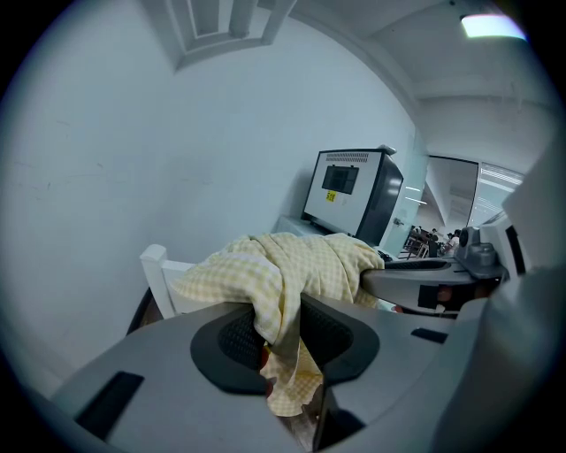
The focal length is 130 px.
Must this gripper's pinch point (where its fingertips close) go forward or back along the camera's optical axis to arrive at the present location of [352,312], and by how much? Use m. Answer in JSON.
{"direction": "back", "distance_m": 0.041}

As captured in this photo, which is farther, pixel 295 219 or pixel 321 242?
pixel 295 219

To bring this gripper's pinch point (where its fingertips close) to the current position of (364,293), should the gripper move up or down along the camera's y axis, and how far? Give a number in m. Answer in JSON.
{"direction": "down", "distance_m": 0.019}

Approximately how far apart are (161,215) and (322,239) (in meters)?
0.994

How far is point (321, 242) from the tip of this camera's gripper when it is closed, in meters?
0.054

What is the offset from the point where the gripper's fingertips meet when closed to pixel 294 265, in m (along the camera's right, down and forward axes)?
(0.002, -0.023, -0.004)

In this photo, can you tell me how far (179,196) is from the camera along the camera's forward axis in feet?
2.301

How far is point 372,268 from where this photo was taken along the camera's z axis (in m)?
0.128

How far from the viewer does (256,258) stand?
0.327 feet

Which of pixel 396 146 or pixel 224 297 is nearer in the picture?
pixel 224 297

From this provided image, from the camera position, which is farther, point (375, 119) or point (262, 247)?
point (375, 119)

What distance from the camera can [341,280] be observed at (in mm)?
116

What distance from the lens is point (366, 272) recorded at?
127 mm

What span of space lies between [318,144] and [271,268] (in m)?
1.051

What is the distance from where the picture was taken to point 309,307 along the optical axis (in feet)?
0.277

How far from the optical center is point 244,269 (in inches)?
3.66

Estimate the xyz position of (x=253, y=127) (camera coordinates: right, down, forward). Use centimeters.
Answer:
(-17.8, -62.3, 70.5)

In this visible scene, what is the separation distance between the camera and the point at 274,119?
72.0 cm

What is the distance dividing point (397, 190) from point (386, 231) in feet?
3.367

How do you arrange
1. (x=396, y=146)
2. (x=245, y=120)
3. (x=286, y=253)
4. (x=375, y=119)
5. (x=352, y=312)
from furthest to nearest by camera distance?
(x=396, y=146), (x=375, y=119), (x=245, y=120), (x=286, y=253), (x=352, y=312)

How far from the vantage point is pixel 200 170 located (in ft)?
2.284

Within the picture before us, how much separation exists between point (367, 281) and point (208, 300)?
5.96 inches

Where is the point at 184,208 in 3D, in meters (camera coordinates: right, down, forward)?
(-0.621, -0.126, 0.735)

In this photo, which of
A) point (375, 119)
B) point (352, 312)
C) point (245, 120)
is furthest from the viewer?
point (375, 119)

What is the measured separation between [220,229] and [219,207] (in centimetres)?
15.5

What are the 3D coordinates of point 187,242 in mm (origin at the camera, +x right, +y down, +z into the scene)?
(-661, 103, 813)

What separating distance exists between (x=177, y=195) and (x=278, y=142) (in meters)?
0.724
